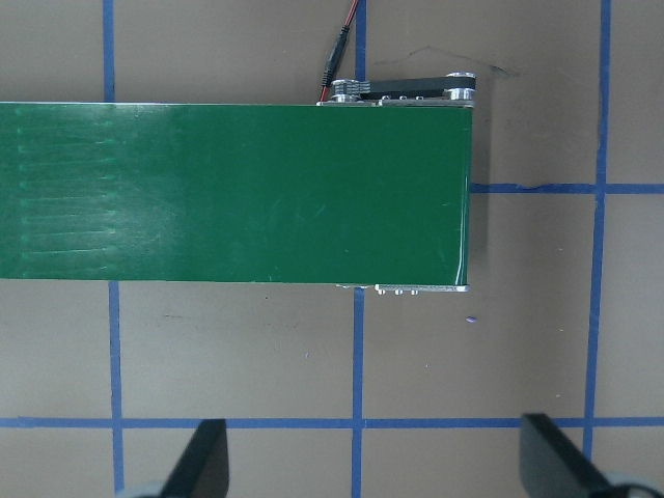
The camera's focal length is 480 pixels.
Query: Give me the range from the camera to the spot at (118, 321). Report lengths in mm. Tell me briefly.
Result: The camera is separated from the spot at (118, 321) by 481 millimeters.
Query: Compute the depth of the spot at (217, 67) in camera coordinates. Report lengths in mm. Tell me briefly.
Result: The range from the camera to the spot at (217, 67) is 459 millimeters.
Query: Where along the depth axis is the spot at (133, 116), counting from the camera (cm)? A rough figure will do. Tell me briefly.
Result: Looking through the camera, the spot at (133, 116) is about 40 centimeters away.
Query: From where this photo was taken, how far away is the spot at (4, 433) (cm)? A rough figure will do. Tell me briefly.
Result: The estimated depth of the spot at (4, 433) from the camera is 49 centimeters.
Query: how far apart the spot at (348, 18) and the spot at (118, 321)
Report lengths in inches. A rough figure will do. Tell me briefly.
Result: The straight-line distance between the spot at (348, 18) and the spot at (118, 321) is 15 inches.
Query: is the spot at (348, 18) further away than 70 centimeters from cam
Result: no
